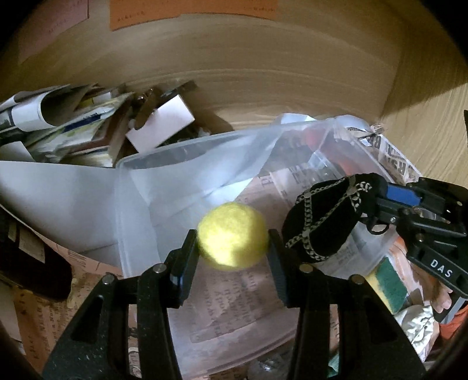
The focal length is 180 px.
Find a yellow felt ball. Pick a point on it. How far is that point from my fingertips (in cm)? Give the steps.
Where the fingertips would meet: at (233, 235), depth ≈ 13.1 cm
Yellow felt ball: at (233, 232), depth ≈ 9.9 cm
Forward = object depth - fingertip depth = 9.9 - 13.1 = -3.2 cm
Right of the fingertips ≈ 0.0 cm
Down from the fingertips ≈ -1.0 cm
Straight-line distance = sqrt(forward^2 + right^2 + down^2) = sqrt((-3.2)^2 + 0.0^2 + (-1.0)^2) = 3.4 cm
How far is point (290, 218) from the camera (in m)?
0.16
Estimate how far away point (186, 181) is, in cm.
19.1
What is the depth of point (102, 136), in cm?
12.2
